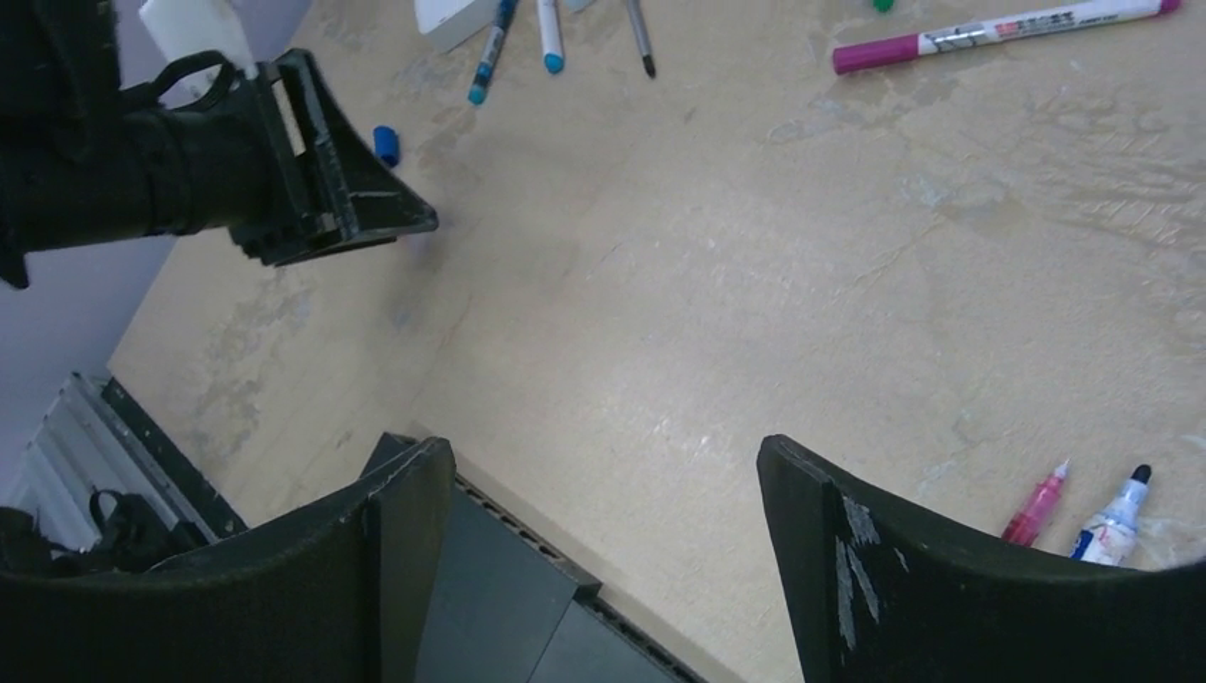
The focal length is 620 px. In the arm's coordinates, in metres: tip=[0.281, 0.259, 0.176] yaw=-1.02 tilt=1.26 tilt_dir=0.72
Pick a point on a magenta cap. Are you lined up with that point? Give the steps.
Magenta cap: at (868, 56)
Going straight down, the gripper lands at: (768, 530)
Offset right in the picture ≈ 0.080 m
Offset up in the picture ≈ 0.226 m
Picture right, in the arm's axes = (cos(yaw), sin(yaw)) = (cos(-1.02), sin(-1.02)) = (0.523, -0.852)
Picture up, in the arm's axes = (-sin(yaw), cos(yaw)) = (0.852, 0.523)
Move = offset right × picture right + offset up × picture up = 0.080 × (0.523, -0.852) + 0.226 × (0.852, 0.523) = (0.234, 0.050) m
Target = tip + move = (0.281, 0.259) + (0.234, 0.050) = (0.515, 0.309) m
Distance to move = √(0.234² + 0.050²) = 0.239 m
Lined up (within 0.02 m)? 0.239 ≥ 0.02, so no
